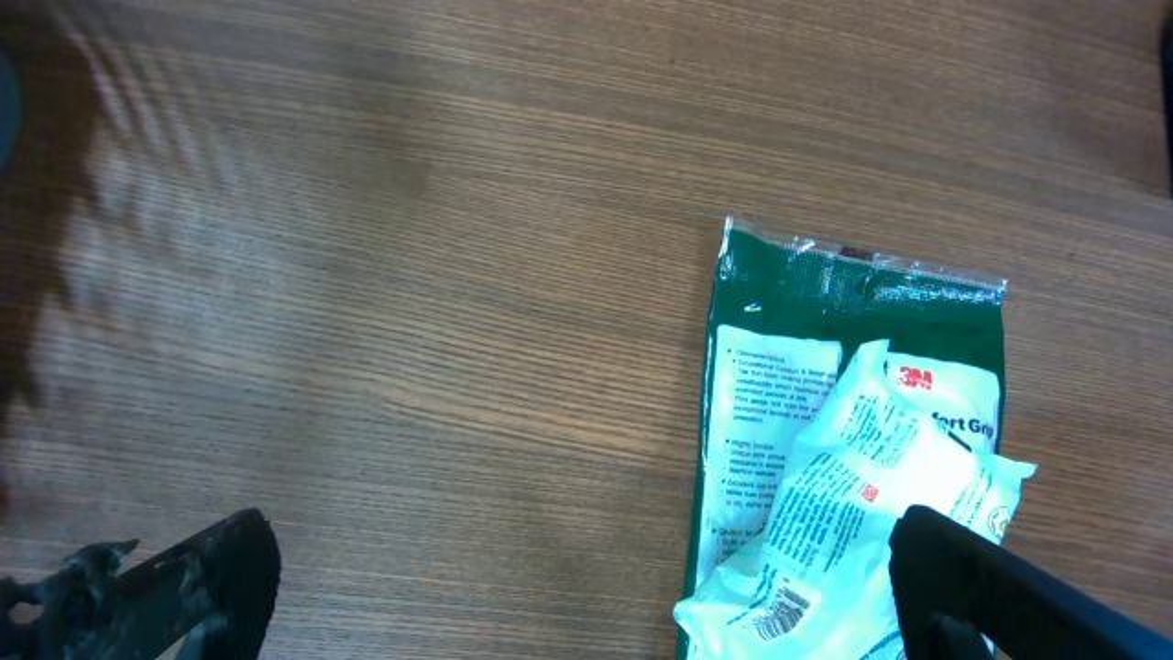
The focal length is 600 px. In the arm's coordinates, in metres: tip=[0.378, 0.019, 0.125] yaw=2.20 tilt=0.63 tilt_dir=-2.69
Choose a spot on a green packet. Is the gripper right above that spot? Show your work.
Green packet: at (812, 296)
Going straight down, the gripper lands at: (539, 477)
Error right in the image ≈ 0.111 m
Error up in the image ≈ 0.074 m
Image right, in the arm's axes = (cos(yaw), sin(yaw)) = (cos(2.20), sin(2.20)) = (-0.589, 0.808)
Image up, in the arm's axes = (-sin(yaw), cos(yaw)) = (-0.808, -0.589)
Move = error right × image right + error up × image up = 0.111 × (-0.589, 0.808) + 0.074 × (-0.808, -0.589) = (-0.125, 0.046) m
Goal = tip + move = (0.378, 0.019) + (-0.125, 0.046) = (0.253, 0.065) m
Length of the move = √((-0.125)² + 0.046²) = 0.133 m
Lined up (within 0.02 m)? 0.133 ≥ 0.02, so no
